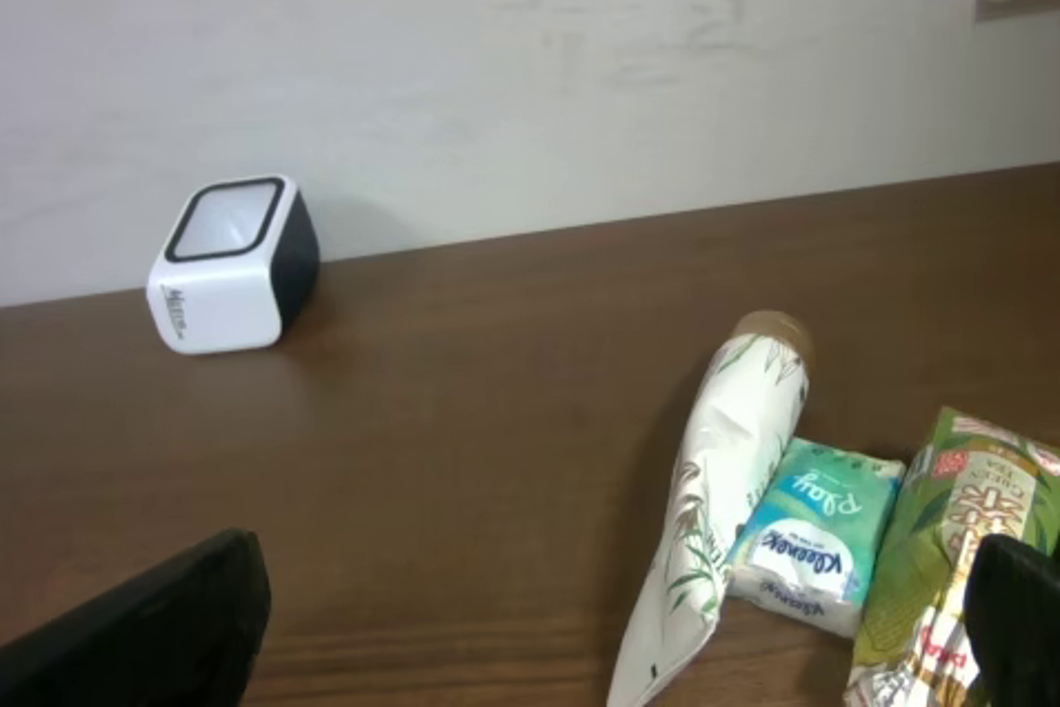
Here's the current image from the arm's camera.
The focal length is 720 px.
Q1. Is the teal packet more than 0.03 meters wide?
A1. Yes

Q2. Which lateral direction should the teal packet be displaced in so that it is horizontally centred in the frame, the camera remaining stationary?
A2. left

